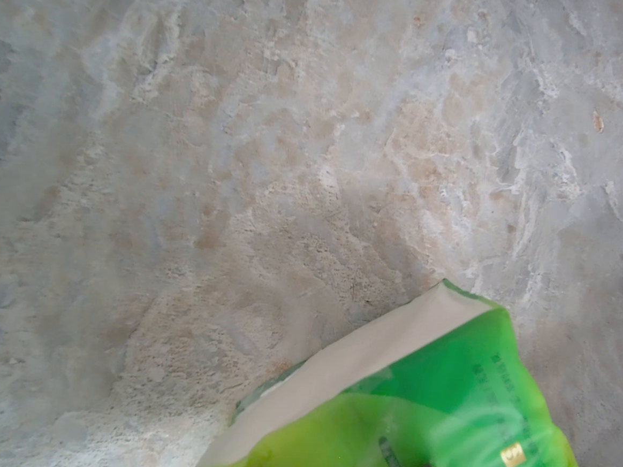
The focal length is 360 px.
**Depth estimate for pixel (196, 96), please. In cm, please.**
roughly 14.0 centimeters

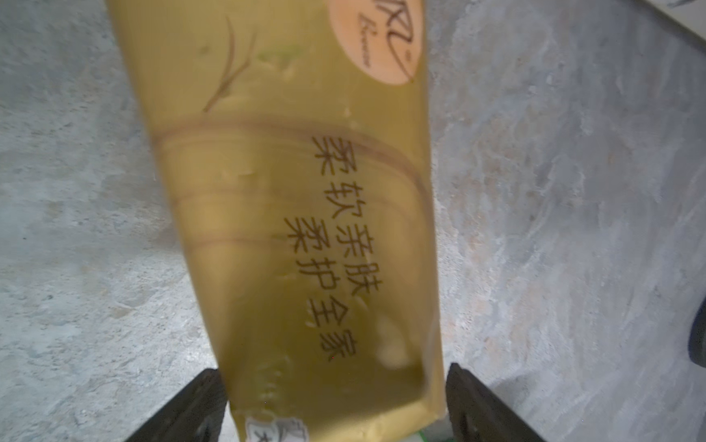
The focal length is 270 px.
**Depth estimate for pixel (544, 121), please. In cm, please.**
roughly 19.3 centimeters

